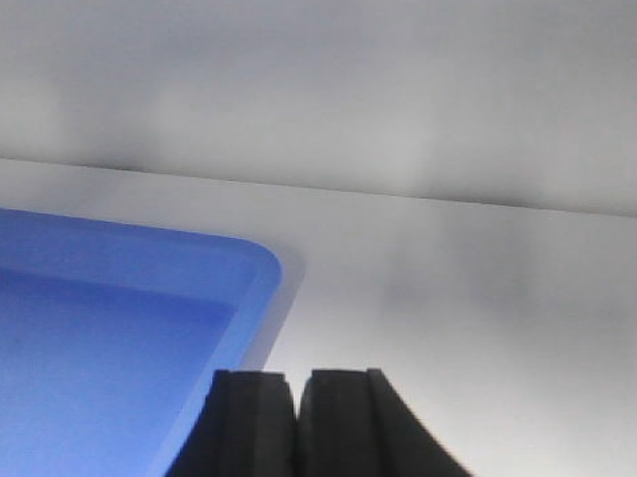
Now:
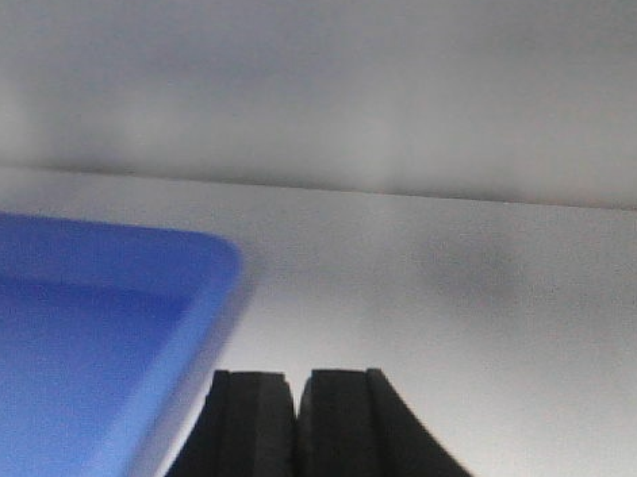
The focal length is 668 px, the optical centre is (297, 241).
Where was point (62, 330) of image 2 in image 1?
[101, 334]
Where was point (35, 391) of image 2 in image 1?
[78, 397]
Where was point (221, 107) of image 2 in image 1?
[253, 107]
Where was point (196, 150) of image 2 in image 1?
[226, 149]
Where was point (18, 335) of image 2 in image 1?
[57, 339]
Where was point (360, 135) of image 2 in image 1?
[394, 138]
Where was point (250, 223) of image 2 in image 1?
[283, 226]
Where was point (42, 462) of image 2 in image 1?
[89, 472]
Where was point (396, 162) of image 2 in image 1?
[430, 166]
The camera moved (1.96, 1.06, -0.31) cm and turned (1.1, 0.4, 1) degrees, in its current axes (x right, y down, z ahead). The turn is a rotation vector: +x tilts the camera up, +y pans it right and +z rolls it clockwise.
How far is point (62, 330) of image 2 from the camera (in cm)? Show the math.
Match in image 1: (101, 334)
Lens distortion: small
Corrected for the turn = (101, 334) rotated by (-1.1, -0.4, -1) degrees = (97, 351)
Parallax in x = 97 - 62 = 35 px
Pixels from centre = 97 - 297 = -200 px
Depth = (focal length * move right - pixels from centre * move ahead) / parallax = (668 * 1.96 - (-200) * (-0.31)) / 35 = (1309.28 - 62) / 35 = 1247.28 / 35 = 35.6 cm
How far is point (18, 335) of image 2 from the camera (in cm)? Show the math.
Match in image 1: (57, 339)
Lens distortion: small
Corrected for the turn = (57, 339) rotated by (-1.1, -0.4, -1) degrees = (53, 357)
Parallax in x = 53 - 18 = 35 px
Pixels from centre = 53 - 297 = -244 px
Depth = (focal length * move right - pixels from centre * move ahead) / parallax = (668 * 1.96 - (-244) * (-0.31)) / 35 = (1309.28 - 75.64) / 35 = 1233.64 / 35 = 35.2 cm
